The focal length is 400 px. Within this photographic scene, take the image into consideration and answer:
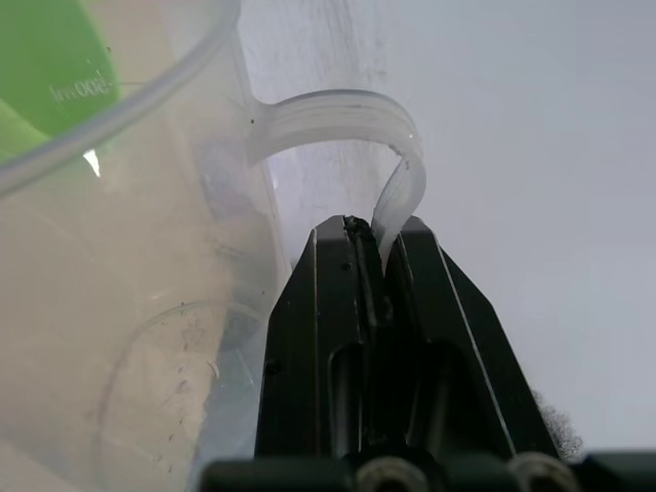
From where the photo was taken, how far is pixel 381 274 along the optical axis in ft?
0.220

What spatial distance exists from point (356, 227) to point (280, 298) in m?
0.020

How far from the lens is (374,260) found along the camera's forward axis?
6.9 cm

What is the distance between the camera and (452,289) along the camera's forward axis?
63 millimetres

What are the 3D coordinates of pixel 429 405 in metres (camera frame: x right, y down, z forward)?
(0.015, 0.025, 0.061)

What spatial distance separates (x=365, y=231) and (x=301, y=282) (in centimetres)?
1.7

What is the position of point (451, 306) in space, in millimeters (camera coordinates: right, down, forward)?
(18, 10, 60)

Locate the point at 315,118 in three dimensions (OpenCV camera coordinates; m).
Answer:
(-0.002, -0.022, 0.071)

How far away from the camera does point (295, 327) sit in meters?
0.059

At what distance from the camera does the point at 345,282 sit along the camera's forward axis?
0.064 meters

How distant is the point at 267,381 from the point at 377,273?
0.025 meters

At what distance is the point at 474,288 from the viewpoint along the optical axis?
65 millimetres

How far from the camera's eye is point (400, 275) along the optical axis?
0.066 m

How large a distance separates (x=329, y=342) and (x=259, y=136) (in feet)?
0.125

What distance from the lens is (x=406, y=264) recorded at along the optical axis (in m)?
0.066

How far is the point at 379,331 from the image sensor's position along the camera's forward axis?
6.0 cm
